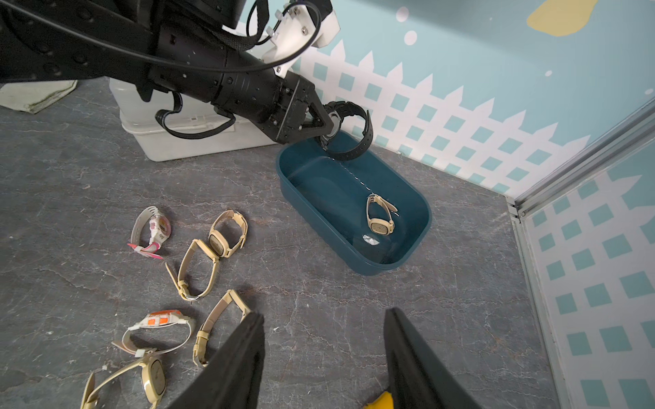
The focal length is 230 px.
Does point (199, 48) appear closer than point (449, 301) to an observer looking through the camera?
Yes

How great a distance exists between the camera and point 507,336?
34.2 centimetres

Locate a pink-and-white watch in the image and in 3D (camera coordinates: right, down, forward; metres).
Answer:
(156, 230), at (-0.217, 0.039, 0.298)

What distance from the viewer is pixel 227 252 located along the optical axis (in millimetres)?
312

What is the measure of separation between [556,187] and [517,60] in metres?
0.27

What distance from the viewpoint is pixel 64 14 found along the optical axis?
0.13 m

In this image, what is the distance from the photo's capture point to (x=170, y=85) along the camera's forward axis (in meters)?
0.20

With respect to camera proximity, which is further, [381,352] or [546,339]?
[546,339]

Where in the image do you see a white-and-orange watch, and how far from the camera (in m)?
(160,322), 0.243 m

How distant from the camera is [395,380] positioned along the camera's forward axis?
79 mm

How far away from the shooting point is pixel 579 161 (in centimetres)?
45.3

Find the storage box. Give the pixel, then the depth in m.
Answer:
[329,190], 0.426 m

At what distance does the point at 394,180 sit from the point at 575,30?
340 millimetres

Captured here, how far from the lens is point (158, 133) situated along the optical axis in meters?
0.34

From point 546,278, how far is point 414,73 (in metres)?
0.46

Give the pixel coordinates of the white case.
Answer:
(185,142)

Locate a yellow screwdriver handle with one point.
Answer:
(381, 402)

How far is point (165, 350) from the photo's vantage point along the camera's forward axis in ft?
0.83

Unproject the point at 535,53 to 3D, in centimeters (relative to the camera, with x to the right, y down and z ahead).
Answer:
(35.6, -22.5, 38.1)

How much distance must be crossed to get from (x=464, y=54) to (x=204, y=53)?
1.421ft

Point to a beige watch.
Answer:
[379,219]

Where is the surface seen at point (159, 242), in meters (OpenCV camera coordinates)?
(-0.218, 0.055, 0.306)
